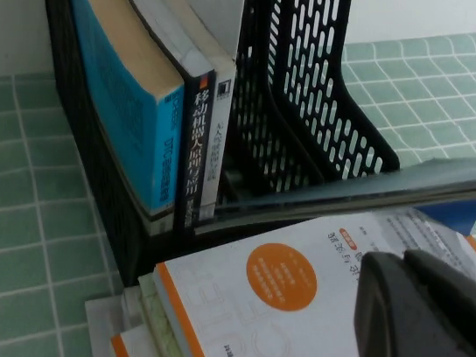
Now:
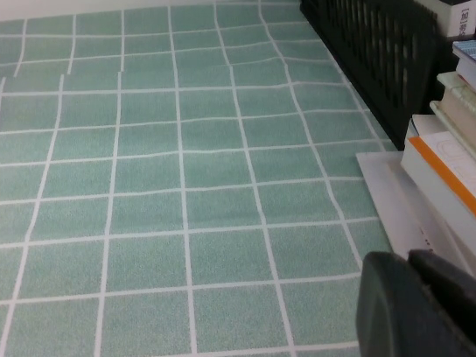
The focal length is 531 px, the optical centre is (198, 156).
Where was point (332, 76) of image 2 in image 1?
[77, 189]
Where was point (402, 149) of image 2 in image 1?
[126, 287]
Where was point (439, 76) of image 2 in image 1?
[139, 279]
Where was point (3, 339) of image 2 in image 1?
out of view
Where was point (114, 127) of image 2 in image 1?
out of view
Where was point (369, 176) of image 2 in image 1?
[95, 324]
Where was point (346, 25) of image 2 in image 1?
[88, 150]
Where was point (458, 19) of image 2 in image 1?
[158, 227]
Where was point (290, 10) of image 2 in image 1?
[46, 90]
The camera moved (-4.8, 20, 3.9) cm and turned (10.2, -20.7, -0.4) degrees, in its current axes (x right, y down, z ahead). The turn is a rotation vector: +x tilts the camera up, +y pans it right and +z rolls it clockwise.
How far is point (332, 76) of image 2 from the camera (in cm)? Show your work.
In image 1: (77, 189)
Lens distortion: small
Without the rotation = (77, 189) rotated by (-10.2, 20.7, 0.4) degrees = (271, 286)
Disparity in y = 286 − 76 = 210 px
Pixels from centre = 286 − 156 = 130 px
Depth = (focal length × move down − pixels from centre × move ahead) ÷ disparity = (531 × 20 − 130 × 3.9) ÷ 210 = (10620 − 507) ÷ 210 = 10113 ÷ 210 = 48.2 cm
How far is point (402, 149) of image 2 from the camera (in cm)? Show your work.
In image 1: (126, 287)
Lens distortion: small
Without the rotation = (126, 287) rotated by (-10.2, 20.7, 0.4) degrees = (321, 397)
Disparity in y = 397 − 149 = 248 px
Pixels from centre = 397 − 156 = 241 px
Depth = (focal length × move down − pixels from centre × move ahead) ÷ disparity = (531 × 20 − 241 × 3.9) ÷ 248 = (10620 − 939.9) ÷ 248 = 9680.1 ÷ 248 = 39.0 cm
